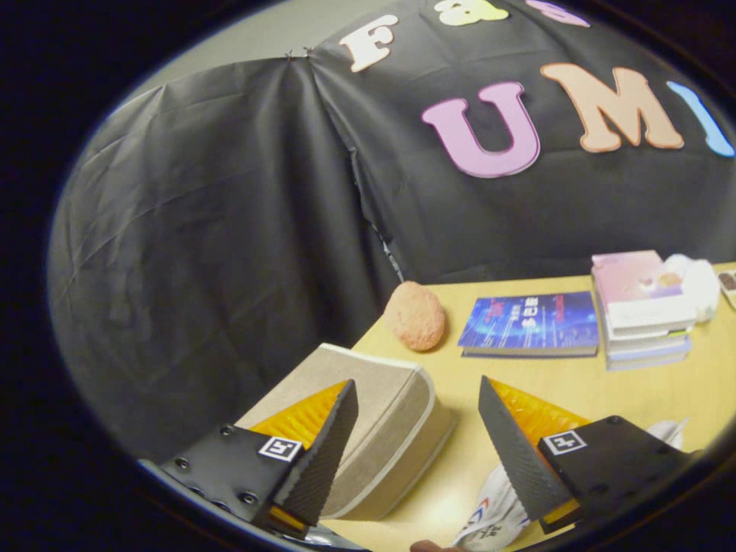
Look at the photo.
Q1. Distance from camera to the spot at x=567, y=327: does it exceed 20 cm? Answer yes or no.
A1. yes

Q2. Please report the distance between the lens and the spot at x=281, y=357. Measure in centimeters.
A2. around 66.0 cm

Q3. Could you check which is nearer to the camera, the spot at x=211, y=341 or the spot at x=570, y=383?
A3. the spot at x=570, y=383

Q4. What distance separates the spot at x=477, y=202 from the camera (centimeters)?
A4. around 61.3 cm

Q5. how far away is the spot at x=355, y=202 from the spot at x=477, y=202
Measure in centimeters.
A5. around 38.4 cm

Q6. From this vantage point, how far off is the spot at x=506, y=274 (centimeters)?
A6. around 66.5 cm

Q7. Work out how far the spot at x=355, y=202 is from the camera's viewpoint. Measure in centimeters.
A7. around 79.2 cm

